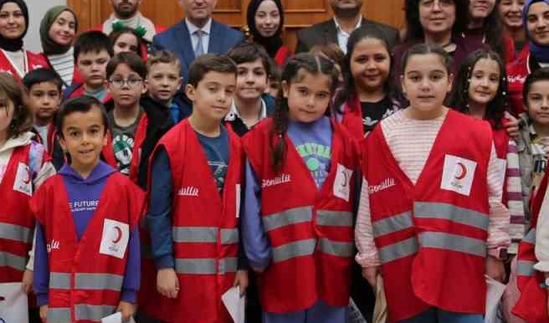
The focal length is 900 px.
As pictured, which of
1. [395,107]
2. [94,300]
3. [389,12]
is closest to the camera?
[94,300]

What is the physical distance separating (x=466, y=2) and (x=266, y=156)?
1291 millimetres

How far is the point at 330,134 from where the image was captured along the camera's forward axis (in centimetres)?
331

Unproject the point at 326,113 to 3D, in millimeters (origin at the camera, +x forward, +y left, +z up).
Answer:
(3389, -188, 179)

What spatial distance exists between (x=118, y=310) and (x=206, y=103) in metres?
0.77

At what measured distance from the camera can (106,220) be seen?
2.99m

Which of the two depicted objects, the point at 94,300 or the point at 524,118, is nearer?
the point at 94,300

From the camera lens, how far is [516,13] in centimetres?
430

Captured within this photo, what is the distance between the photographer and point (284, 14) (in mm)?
5560

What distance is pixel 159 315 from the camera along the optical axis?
10.6 ft

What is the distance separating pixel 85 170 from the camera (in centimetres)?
306

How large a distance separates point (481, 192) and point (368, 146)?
398 mm

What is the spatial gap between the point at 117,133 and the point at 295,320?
100 centimetres

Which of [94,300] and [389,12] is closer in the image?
[94,300]

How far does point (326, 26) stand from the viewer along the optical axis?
4386 millimetres

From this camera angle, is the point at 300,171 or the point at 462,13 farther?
the point at 462,13

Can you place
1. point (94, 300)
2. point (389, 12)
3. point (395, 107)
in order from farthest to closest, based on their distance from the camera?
point (389, 12) > point (395, 107) > point (94, 300)

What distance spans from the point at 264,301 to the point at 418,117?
0.85 meters

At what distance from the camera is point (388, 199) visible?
314cm

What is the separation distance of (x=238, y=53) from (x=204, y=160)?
22.1 inches

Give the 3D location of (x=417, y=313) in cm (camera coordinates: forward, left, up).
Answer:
(312, -47, -51)

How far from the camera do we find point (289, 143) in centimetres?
324

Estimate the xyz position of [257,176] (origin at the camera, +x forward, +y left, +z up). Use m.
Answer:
(3.27, 0.07, -0.06)
